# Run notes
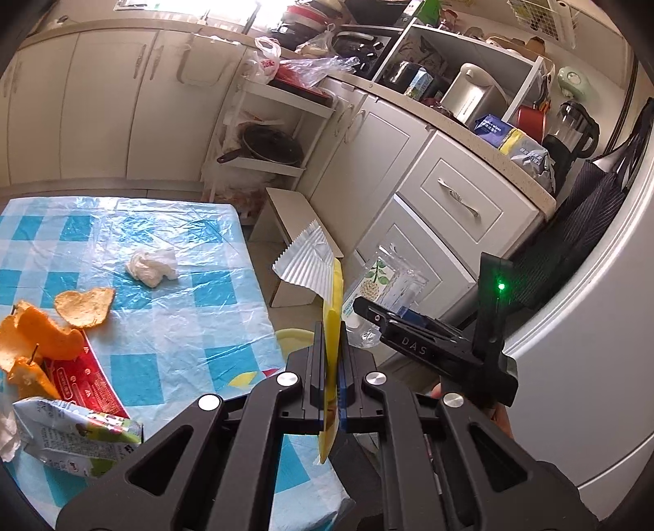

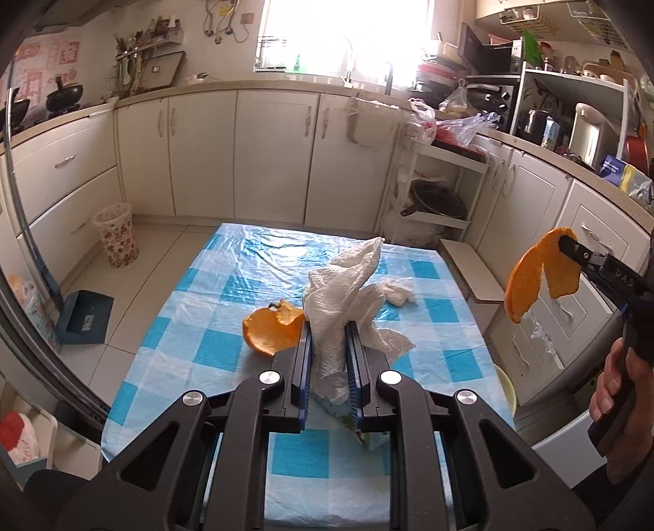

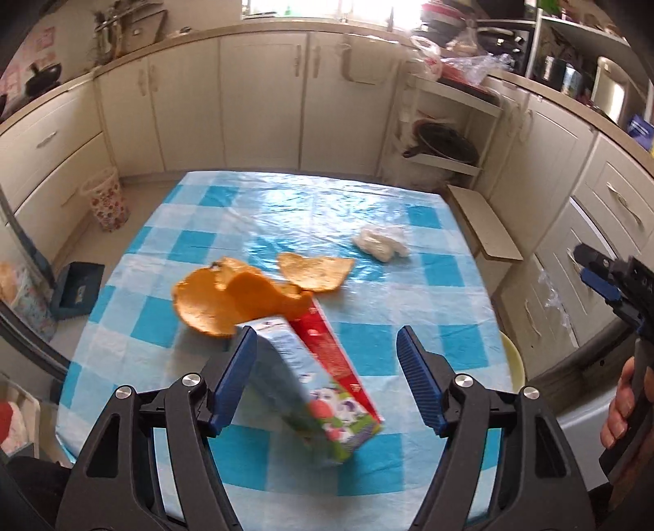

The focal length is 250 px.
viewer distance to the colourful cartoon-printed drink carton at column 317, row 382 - 0.152 m
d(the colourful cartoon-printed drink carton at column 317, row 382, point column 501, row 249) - 0.719 m
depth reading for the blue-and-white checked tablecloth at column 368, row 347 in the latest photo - 0.231 m
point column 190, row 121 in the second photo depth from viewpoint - 0.914 m
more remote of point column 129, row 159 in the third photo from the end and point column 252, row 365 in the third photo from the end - point column 129, row 159 in the third photo from the end
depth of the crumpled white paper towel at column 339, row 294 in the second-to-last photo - 0.130 m
